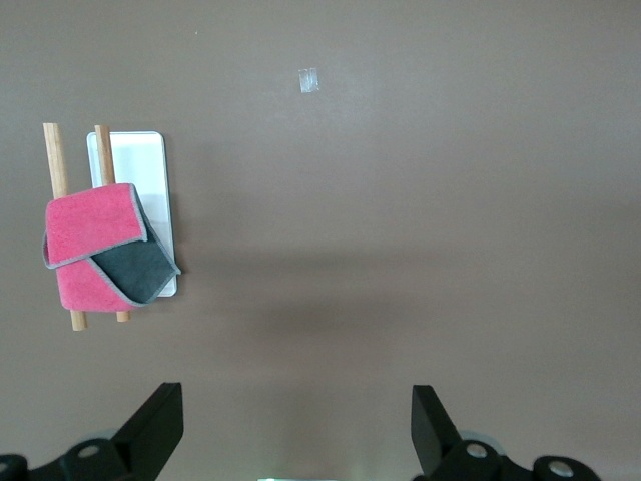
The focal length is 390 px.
Operator: Looking at the gripper, is the cloth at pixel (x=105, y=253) off to its left or its right?
Options: right | left
Robot: left
Operator: What's the image-vertical offset of the cloth from the gripper's line in the wrist camera?
Options: down 2.6 cm | up 2.6 cm
Robot: up 2.6 cm
Operator: What depth does the camera see the cloth at?
Options: 45.9 cm | 95.4 cm
Robot: 45.9 cm
